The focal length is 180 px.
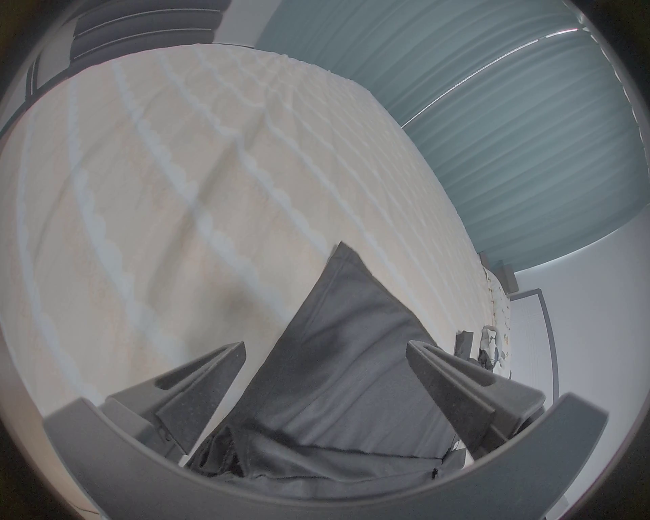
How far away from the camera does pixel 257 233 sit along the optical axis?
0.483ft

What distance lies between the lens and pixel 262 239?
14.9 centimetres

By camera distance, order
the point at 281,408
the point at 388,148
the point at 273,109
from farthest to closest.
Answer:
the point at 388,148, the point at 273,109, the point at 281,408

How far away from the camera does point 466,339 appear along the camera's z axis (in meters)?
0.349

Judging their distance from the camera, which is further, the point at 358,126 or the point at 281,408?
the point at 358,126

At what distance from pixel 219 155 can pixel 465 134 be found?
158.4 centimetres

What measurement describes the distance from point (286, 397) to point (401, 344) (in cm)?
15.7

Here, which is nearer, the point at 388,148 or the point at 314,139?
the point at 314,139

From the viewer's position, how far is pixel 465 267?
60.6 cm

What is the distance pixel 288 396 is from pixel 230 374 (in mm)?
64

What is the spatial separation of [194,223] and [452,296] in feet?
1.782

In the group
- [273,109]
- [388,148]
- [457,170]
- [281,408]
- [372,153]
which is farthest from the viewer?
[457,170]

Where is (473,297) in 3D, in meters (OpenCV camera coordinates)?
(0.609, 0.150, 0.577)

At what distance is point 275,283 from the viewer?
5.66 inches

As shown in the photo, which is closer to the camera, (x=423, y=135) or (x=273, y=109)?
(x=273, y=109)

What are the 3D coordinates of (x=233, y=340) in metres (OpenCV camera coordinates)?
(-0.065, 0.057, 0.111)

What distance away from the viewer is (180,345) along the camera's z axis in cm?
8.8

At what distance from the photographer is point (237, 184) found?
14.7 cm

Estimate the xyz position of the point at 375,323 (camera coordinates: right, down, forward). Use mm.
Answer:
(57, 71, 185)

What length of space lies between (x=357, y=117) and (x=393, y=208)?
0.322m

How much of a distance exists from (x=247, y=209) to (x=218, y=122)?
0.415ft

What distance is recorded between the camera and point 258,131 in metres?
0.179

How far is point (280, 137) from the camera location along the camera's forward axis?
0.200 metres
